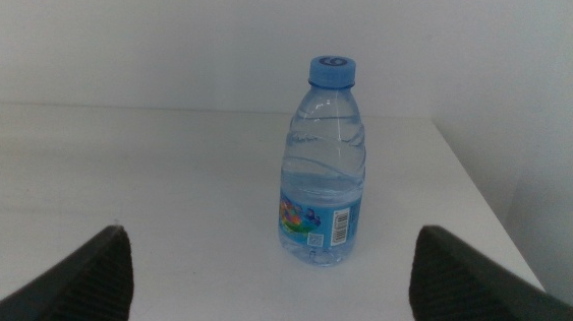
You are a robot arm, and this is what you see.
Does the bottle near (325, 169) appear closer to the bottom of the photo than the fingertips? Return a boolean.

False.

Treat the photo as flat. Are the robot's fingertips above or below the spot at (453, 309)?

Above.

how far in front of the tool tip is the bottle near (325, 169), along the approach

213 millimetres.

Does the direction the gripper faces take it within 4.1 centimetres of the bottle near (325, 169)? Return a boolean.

False

